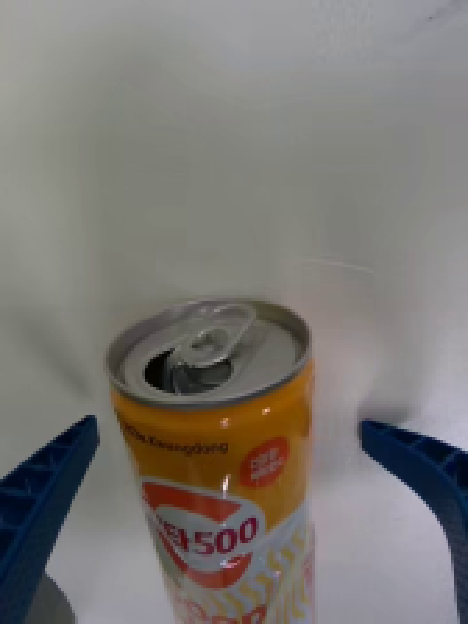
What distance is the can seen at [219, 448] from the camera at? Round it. 0.08 meters
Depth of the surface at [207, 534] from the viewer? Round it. 0.09 meters
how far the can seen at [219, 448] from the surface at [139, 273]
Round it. 0.07 meters
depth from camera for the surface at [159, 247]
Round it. 0.12 meters
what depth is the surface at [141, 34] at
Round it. 0.10 meters
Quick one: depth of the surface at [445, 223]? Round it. 0.10 meters
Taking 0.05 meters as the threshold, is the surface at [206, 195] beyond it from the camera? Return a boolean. true
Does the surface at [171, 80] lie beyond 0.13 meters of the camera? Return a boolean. false
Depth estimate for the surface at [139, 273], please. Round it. 0.12 meters
